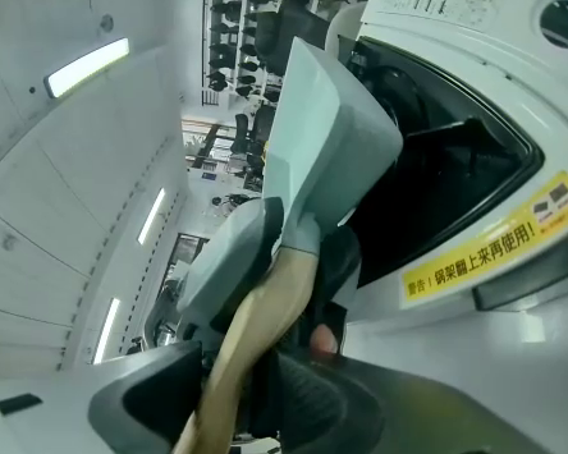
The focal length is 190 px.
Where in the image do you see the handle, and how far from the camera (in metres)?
(256, 335), 0.070 metres

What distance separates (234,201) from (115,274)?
100.51 inches

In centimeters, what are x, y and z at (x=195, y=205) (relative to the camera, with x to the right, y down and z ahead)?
(-206.2, -55.6, 423.6)

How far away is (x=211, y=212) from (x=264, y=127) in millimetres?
3229

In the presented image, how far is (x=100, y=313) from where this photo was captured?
1800mm

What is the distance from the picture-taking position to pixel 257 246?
0.07 meters

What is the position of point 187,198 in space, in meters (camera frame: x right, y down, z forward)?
(-2.270, -0.727, 4.243)

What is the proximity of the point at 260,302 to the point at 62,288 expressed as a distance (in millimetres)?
2700

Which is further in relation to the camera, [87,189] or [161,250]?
[161,250]

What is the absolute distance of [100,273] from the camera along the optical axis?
1772 millimetres

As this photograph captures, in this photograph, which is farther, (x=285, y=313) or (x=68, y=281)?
(x=68, y=281)

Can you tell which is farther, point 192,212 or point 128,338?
point 192,212

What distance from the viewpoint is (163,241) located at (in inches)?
147.42

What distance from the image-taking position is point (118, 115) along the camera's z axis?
5.846ft

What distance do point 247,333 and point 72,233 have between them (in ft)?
8.54

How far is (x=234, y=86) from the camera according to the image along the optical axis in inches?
91.58

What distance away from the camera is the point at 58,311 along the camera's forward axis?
108.0 centimetres

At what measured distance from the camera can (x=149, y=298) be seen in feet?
10.37
